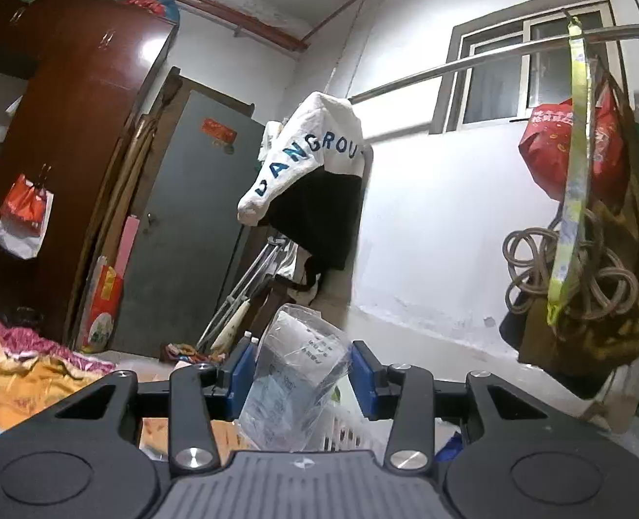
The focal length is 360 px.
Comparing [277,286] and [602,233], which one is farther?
[277,286]

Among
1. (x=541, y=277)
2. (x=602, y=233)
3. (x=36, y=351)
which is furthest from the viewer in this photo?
(x=36, y=351)

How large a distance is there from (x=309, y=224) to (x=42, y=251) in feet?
5.582

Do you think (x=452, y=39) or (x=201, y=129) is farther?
(x=201, y=129)

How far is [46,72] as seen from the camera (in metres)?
1.589

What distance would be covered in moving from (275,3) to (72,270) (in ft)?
8.894

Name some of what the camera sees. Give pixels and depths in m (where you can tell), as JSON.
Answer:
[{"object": "grey door", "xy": [187, 233], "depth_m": 2.544}, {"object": "white lattice basket", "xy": [348, 433]}, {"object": "white printed label", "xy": [295, 375]}]

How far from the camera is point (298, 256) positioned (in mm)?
1457

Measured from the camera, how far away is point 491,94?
3.746 ft

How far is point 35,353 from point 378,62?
6.612ft

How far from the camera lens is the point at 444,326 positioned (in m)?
0.973

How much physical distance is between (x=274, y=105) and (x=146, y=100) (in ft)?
3.543

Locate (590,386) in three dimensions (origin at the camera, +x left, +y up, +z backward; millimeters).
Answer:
(-483, -218, -480)

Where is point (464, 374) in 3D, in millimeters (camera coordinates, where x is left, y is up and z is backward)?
(-377, -291, -852)

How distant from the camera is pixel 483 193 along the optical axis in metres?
0.994

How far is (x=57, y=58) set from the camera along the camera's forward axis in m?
1.609

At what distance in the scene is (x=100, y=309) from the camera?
2.117m

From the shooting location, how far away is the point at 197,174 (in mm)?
2515
